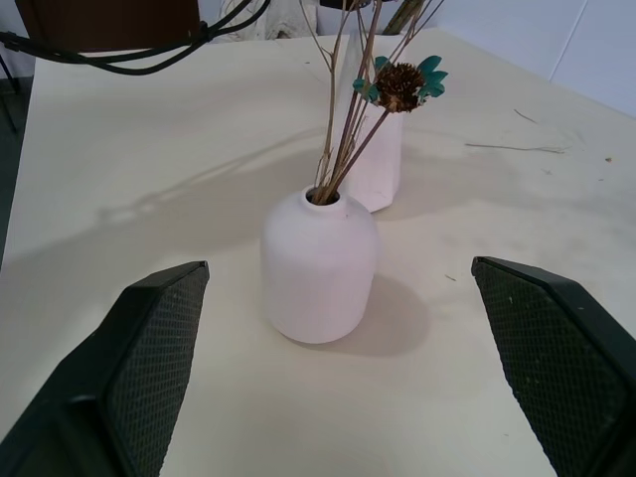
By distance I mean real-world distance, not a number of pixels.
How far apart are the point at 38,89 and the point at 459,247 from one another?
567 mm

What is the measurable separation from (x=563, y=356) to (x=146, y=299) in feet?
0.250

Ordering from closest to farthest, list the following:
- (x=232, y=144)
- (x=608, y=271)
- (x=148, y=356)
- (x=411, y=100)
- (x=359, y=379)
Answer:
(x=148, y=356) → (x=411, y=100) → (x=359, y=379) → (x=608, y=271) → (x=232, y=144)

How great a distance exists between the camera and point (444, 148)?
46.6 cm

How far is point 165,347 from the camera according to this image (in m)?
0.075

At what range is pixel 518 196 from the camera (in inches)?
15.92

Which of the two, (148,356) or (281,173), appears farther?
(281,173)

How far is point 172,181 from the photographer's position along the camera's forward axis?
387 mm

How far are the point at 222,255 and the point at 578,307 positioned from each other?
275 mm

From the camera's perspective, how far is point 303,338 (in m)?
0.248

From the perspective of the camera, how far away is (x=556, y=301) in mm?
71

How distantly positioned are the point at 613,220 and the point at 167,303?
456 mm

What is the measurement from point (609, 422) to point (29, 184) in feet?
1.476

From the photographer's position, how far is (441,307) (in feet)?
0.950

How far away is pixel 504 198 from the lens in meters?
0.399

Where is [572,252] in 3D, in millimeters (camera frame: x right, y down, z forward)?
(235, 13, 348)

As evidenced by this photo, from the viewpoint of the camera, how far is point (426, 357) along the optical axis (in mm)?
259

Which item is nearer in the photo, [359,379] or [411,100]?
[411,100]

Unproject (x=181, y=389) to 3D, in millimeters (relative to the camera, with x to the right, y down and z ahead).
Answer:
(-28, 32, 83)

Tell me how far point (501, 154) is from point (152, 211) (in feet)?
1.301

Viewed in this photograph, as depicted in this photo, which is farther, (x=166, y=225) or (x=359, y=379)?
(x=166, y=225)

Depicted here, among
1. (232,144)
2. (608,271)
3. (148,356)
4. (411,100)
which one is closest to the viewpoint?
(148,356)

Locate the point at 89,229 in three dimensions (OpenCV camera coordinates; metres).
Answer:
(-0.189, -0.008, 0.329)
